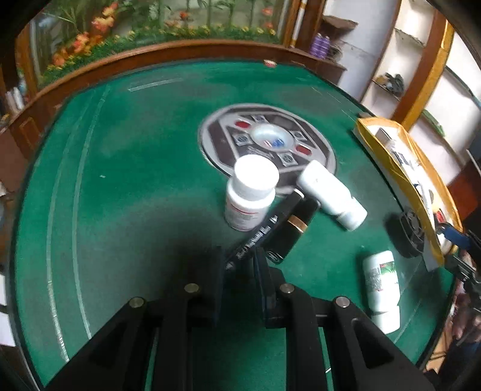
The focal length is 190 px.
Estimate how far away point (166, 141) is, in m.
0.188
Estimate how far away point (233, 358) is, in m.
0.091
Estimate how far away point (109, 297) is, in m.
0.097
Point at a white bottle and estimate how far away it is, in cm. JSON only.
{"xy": [251, 188], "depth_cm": 10.4}
